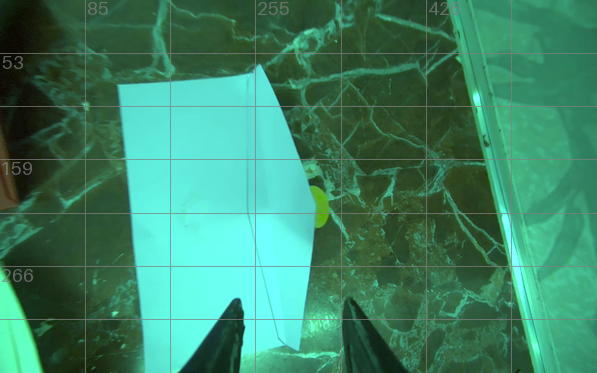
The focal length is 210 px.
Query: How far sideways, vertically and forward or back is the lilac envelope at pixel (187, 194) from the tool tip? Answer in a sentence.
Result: The end effector reaches the lilac envelope at pixel (187, 194) with its fingertips after moving 8.9 centimeters to the left, 0.4 centimeters up and 9.3 centimeters forward.
